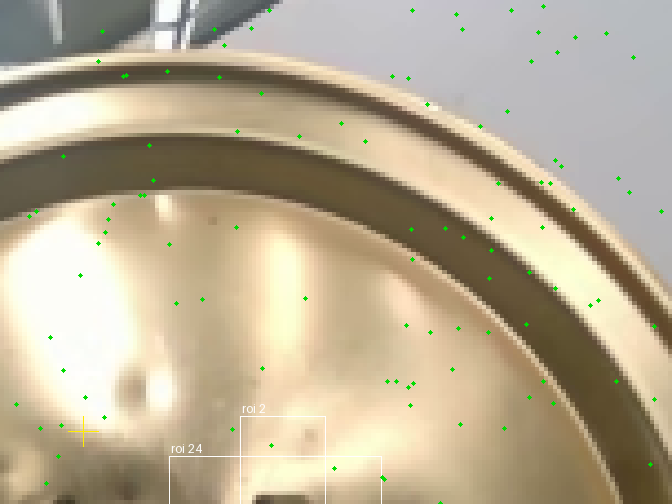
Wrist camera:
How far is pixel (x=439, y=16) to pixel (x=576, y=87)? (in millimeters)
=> 63 mm
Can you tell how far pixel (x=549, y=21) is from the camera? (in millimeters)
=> 416 mm
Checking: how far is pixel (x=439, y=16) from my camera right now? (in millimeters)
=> 413 mm
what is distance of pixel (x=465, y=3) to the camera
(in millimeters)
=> 415 mm
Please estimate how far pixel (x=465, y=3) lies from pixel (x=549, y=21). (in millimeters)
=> 35 mm
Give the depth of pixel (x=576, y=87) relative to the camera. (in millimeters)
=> 411 mm
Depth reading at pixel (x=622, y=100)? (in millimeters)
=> 411 mm
